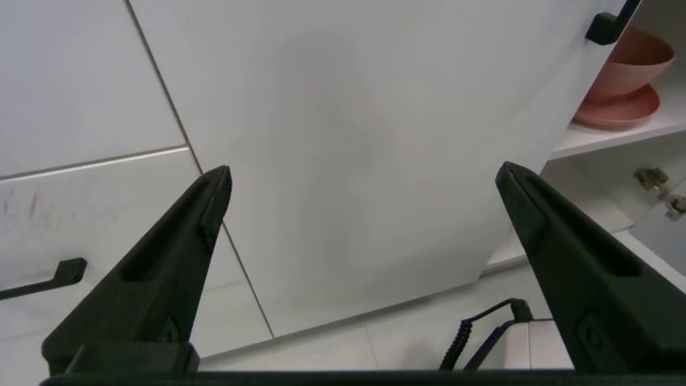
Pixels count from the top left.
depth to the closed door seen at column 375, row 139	31.1 cm.
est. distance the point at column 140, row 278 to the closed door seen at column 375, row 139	25.1 cm.
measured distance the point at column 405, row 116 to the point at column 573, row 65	16.5 cm.
